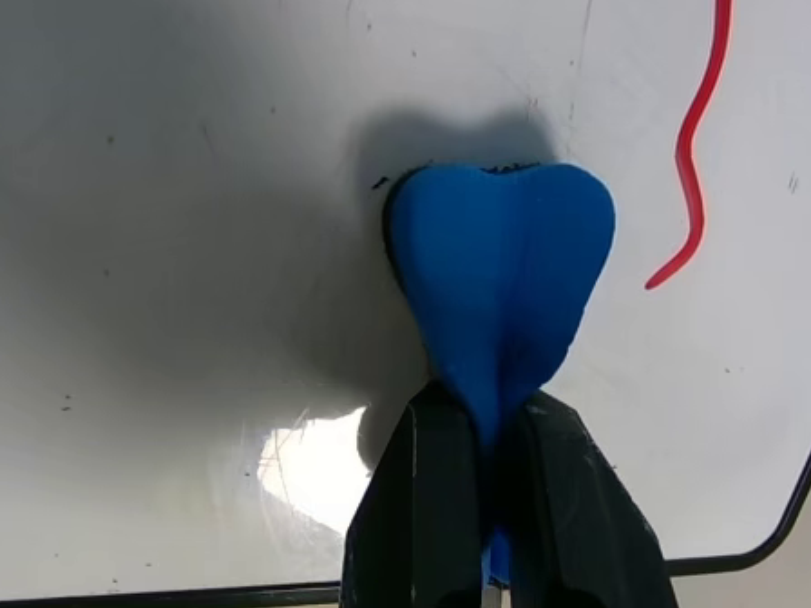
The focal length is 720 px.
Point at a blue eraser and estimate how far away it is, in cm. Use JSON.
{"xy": [500, 268], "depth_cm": 10.9}
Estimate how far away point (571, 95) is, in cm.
11.7
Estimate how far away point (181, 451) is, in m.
0.120
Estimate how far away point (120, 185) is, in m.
0.101
